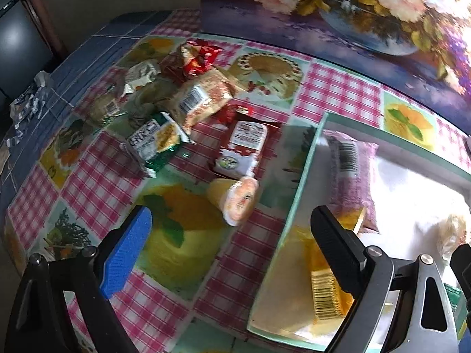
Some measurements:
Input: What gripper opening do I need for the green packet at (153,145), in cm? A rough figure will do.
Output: 6
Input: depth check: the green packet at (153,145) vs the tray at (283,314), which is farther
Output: green packet
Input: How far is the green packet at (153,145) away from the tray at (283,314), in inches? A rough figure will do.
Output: 9
